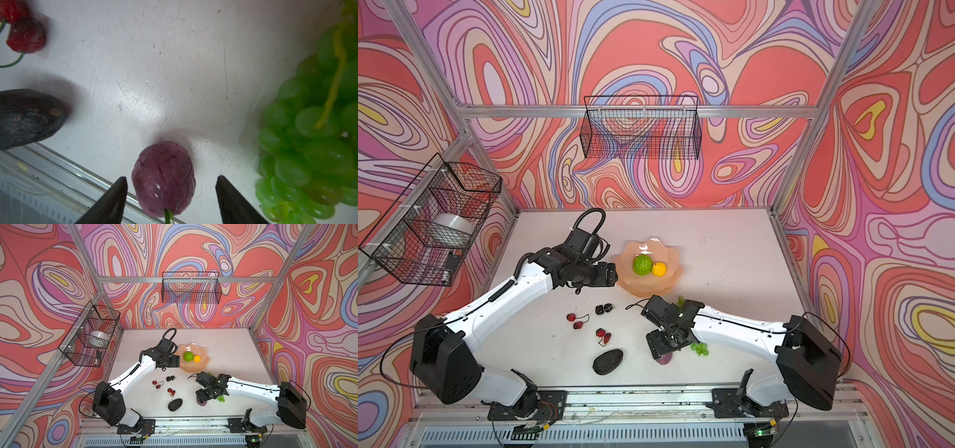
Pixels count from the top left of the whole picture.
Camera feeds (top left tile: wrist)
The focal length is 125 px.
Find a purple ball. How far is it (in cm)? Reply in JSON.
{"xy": [163, 178], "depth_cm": 9.4}
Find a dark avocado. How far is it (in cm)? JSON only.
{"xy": [27, 118], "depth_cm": 10.8}
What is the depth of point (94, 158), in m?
0.164
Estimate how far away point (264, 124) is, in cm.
11.6
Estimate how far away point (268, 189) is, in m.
0.111
